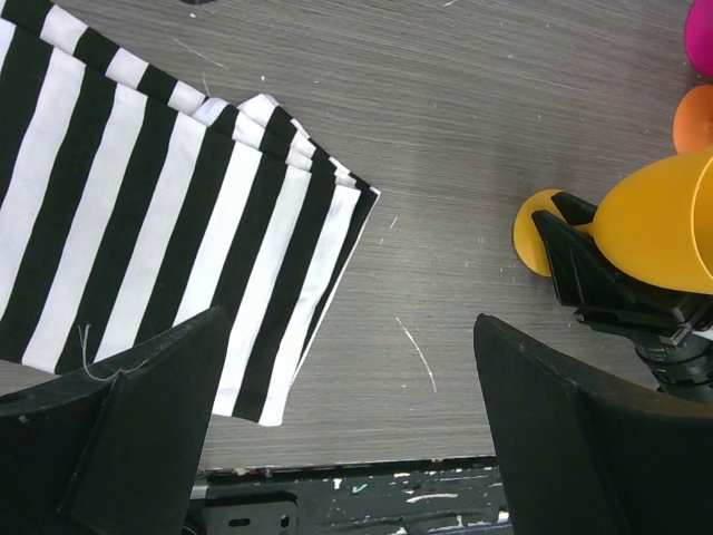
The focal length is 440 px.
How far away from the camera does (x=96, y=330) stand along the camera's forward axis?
27.9cm

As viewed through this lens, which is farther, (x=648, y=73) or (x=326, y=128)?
(x=648, y=73)

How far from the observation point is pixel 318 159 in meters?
0.303

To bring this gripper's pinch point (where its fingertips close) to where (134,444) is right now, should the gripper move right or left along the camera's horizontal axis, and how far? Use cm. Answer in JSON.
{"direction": "left", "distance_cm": 4.2}

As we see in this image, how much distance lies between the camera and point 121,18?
264 millimetres

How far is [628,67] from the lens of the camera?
37.6 cm

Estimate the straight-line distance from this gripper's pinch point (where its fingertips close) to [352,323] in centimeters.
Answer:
19.1

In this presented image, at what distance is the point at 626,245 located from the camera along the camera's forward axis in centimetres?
25.9

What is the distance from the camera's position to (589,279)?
32.4cm

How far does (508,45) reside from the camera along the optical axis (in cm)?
34.0

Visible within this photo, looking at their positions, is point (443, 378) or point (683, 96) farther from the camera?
point (683, 96)

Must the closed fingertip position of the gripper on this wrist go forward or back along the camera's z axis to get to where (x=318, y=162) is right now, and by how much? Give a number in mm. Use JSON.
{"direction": "forward", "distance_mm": 153}

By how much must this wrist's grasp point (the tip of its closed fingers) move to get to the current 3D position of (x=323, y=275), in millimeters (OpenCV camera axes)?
(-21, -13, 162)

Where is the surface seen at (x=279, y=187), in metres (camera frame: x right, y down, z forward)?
(-0.052, -0.055, 0.296)

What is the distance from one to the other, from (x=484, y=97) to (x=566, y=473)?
31.6 centimetres

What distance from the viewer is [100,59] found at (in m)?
0.260

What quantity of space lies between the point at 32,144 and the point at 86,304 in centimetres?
10.0

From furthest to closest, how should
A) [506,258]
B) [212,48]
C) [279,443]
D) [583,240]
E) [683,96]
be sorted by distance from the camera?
[683,96] > [506,258] > [279,443] > [583,240] > [212,48]

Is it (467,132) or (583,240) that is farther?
(467,132)

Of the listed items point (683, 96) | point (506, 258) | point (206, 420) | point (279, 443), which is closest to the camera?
point (206, 420)

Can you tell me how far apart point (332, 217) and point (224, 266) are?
8.1cm

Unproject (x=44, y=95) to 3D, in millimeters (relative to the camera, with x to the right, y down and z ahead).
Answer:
(-183, -102, 253)

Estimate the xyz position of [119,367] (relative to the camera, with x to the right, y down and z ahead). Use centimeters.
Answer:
(-5.0, 2.1, 9.1)

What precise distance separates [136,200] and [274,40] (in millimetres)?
139

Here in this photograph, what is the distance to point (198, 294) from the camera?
29.5 centimetres

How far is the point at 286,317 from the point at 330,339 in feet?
0.145

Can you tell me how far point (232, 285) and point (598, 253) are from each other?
0.846 ft
